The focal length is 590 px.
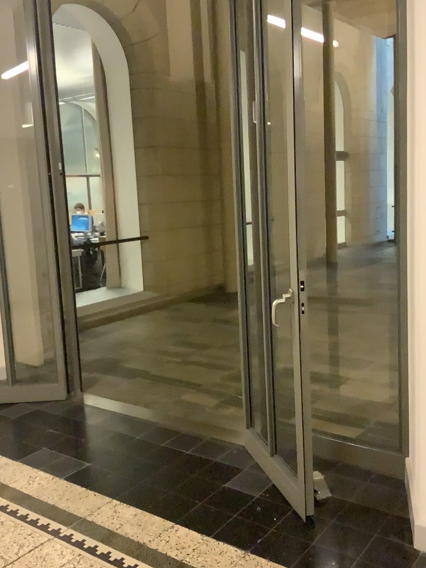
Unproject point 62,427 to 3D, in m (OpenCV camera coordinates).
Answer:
(-0.99, 0.94, 3.89)

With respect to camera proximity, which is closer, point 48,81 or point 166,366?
point 48,81

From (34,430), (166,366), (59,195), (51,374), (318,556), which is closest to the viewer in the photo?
(318,556)

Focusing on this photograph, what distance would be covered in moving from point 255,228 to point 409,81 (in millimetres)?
1177

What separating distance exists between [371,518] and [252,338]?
3.58 feet

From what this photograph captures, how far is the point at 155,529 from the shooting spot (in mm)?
2708

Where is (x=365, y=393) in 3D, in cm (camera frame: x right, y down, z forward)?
(106, 76, 414)

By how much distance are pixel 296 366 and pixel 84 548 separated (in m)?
1.22

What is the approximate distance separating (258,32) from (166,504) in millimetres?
2372

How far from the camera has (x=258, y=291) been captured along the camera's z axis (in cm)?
327

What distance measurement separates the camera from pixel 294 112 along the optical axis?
2413mm

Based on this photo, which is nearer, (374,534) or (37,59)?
(374,534)

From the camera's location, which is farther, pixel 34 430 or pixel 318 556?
pixel 34 430

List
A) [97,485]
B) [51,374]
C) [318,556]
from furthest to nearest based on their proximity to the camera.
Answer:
[51,374]
[97,485]
[318,556]

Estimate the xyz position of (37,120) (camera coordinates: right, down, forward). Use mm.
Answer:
(-1249, -1161, 4129)

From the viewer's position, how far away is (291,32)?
2382 mm

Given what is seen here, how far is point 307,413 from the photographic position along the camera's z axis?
8.94ft

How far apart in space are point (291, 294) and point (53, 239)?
2.29 m

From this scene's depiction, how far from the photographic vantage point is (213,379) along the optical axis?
467cm

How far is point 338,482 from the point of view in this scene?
3027mm

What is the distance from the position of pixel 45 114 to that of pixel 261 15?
6.28 feet

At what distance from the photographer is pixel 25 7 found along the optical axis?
4.00 metres

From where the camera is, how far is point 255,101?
3.18m
